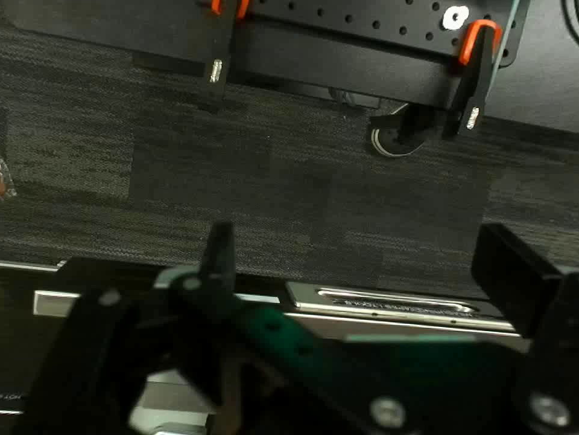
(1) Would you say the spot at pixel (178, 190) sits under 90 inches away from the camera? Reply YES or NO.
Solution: YES
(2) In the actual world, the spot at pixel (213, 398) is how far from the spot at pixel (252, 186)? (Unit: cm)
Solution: 122.3
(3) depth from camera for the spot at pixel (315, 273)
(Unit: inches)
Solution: 54.7
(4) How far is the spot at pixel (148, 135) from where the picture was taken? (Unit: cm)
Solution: 124.5
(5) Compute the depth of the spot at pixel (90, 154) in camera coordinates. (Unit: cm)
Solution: 122.9
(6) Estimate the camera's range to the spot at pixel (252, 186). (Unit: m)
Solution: 1.316
